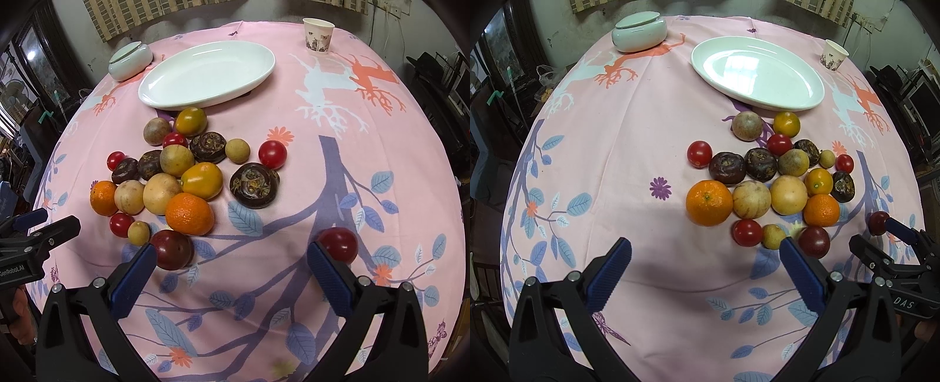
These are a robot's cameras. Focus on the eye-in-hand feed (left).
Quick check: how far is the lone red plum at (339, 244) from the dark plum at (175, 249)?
5.4 inches.
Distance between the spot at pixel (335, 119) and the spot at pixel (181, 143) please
8.1 inches.
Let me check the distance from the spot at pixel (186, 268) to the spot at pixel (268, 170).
4.9 inches.
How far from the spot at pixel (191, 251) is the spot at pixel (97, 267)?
5.6 inches.
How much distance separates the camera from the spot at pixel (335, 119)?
8.1 inches.
